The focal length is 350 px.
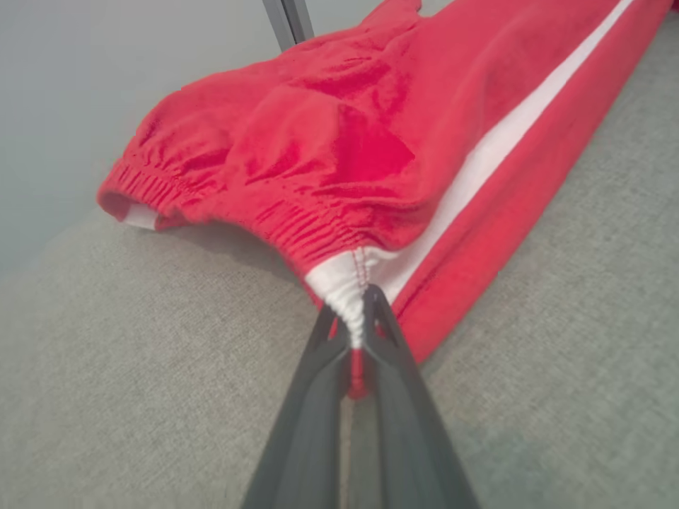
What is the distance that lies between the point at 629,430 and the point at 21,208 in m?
0.58

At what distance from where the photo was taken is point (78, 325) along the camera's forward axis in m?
0.17

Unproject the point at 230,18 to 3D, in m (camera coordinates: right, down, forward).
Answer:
(-0.141, -0.309, 0.470)

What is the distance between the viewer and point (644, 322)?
106mm

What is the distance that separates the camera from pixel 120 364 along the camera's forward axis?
149 mm

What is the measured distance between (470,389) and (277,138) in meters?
0.12

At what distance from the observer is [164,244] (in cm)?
18.9

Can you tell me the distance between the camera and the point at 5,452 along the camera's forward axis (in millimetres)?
139

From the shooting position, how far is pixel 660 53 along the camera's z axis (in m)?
0.18

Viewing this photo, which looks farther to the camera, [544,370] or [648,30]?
[648,30]

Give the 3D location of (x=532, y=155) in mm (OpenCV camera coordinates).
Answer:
(80, -41, 140)

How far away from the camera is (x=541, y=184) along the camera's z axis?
0.14 m

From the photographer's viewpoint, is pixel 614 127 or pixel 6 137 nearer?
pixel 614 127

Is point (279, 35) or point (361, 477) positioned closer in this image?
point (361, 477)

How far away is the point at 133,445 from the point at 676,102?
0.28 m

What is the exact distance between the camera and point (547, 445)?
0.310 ft

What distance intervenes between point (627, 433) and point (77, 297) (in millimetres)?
241

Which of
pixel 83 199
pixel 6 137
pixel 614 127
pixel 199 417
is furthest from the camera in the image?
pixel 83 199

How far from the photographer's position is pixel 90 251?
0.21 metres

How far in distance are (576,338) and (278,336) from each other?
0.349ft

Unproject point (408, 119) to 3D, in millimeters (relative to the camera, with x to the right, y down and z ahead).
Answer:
(35, -68, 176)

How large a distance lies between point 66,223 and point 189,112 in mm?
398

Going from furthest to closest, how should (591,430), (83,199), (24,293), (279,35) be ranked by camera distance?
(279,35), (83,199), (24,293), (591,430)
